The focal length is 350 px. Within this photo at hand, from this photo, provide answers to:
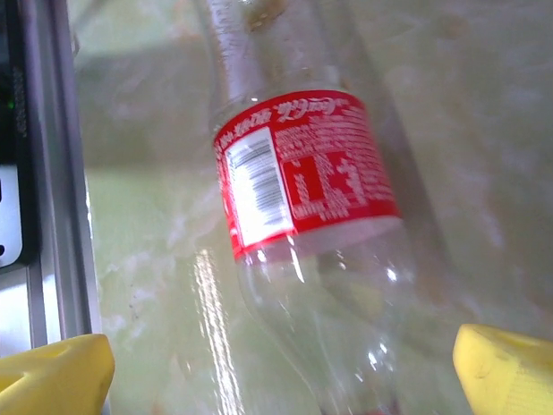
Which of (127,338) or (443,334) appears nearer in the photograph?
(443,334)

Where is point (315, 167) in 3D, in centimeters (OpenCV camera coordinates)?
(1.2, -1.3, 11.0)

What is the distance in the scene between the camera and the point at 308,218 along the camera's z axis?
0.108m

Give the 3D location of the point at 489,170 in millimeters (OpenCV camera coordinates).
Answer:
(94, -16, 153)

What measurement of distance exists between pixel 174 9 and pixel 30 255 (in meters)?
0.164

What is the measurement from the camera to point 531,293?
0.140 meters

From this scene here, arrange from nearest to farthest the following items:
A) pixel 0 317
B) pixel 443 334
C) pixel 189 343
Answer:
pixel 443 334 → pixel 189 343 → pixel 0 317

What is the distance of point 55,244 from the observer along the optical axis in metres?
0.191

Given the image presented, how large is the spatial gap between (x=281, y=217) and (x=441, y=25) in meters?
0.138

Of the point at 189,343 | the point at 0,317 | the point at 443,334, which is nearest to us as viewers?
the point at 443,334

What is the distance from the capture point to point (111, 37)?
21.4cm

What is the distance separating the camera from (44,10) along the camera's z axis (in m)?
0.231

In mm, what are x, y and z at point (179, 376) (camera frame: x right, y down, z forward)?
(-46, 79, 162)

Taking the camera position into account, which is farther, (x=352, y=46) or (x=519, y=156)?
(x=352, y=46)

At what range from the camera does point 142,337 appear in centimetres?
16.9

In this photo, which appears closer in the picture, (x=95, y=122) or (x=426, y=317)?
(x=426, y=317)

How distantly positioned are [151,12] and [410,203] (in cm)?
18.8

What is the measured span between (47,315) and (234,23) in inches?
7.47

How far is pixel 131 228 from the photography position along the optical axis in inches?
7.21

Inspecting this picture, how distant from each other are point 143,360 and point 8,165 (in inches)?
5.40

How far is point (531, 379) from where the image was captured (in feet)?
0.216

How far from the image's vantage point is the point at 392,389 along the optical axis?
0.469 feet

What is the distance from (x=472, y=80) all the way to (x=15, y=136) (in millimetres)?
250
